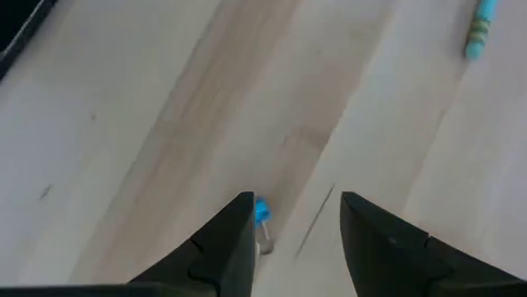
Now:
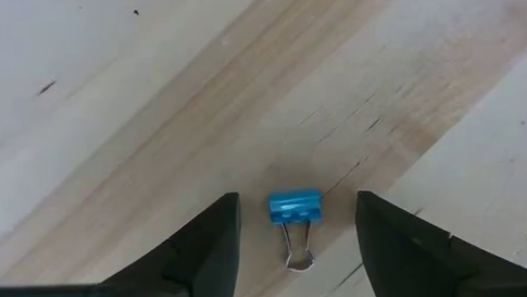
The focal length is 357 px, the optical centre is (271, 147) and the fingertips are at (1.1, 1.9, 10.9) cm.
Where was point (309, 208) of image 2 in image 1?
[264, 212]
